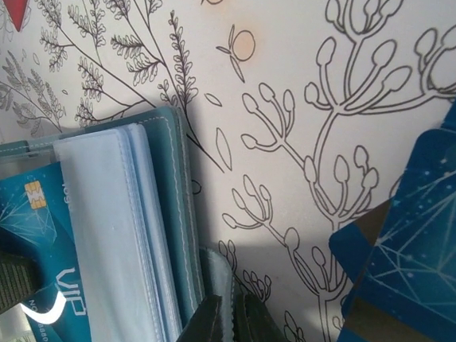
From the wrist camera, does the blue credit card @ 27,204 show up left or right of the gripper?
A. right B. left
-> B
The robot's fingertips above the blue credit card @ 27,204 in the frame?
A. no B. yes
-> A
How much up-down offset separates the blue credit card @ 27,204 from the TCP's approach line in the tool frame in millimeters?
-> 7 mm up
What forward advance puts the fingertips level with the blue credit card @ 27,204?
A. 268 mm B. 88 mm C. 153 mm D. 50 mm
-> D
